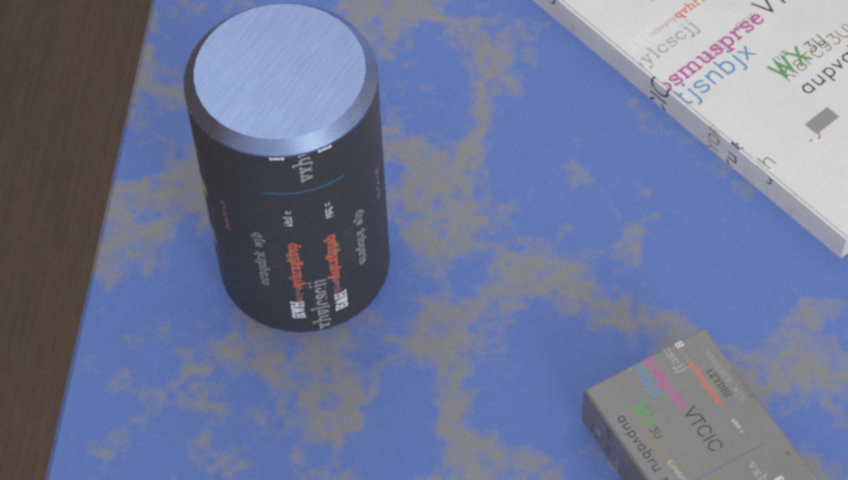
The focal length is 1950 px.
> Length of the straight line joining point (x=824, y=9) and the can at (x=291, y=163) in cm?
27.3 cm.
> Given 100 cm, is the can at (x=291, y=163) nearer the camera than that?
Yes.
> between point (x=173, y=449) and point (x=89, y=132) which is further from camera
Point (x=89, y=132).
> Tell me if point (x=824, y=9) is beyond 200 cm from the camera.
No.
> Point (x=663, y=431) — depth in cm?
69.1 cm.
